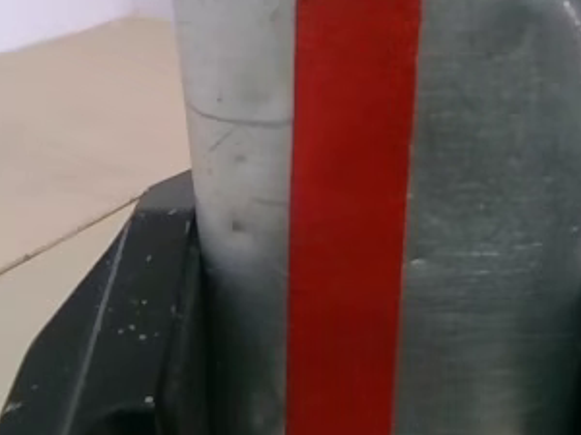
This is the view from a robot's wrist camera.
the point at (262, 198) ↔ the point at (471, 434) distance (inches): 1.1
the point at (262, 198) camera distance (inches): 2.6
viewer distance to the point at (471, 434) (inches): 2.8
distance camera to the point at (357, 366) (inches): 2.7
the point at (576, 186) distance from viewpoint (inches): 2.6
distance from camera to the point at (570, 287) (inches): 2.7
